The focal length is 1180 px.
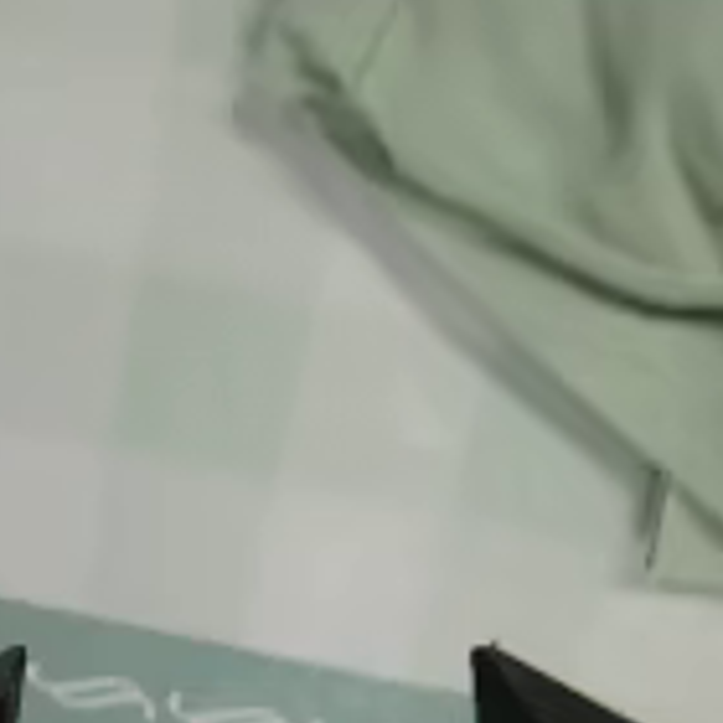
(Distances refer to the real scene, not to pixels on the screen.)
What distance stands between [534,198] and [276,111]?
0.06 metres

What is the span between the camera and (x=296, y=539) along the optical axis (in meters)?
0.28

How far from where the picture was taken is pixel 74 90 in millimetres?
250

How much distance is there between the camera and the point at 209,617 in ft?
0.93

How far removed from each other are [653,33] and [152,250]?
4.41 inches

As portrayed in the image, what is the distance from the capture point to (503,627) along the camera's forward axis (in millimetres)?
286

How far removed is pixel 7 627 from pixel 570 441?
0.14m

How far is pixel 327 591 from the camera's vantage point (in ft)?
0.93

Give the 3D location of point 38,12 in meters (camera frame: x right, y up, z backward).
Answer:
(-0.067, 0.072, -0.245)

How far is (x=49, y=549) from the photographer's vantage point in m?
0.28

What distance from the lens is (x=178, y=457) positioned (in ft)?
0.89

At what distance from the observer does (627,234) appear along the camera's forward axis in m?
0.26

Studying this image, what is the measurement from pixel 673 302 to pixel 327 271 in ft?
0.25

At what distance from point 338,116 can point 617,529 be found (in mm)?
114

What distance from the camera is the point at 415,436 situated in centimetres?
27.3

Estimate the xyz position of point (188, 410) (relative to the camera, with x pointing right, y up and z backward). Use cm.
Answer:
(-4.0, -1.1, -26.9)

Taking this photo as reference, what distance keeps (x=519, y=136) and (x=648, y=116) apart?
2.6 cm

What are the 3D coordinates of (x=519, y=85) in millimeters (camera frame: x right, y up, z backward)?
(32, 57, -254)
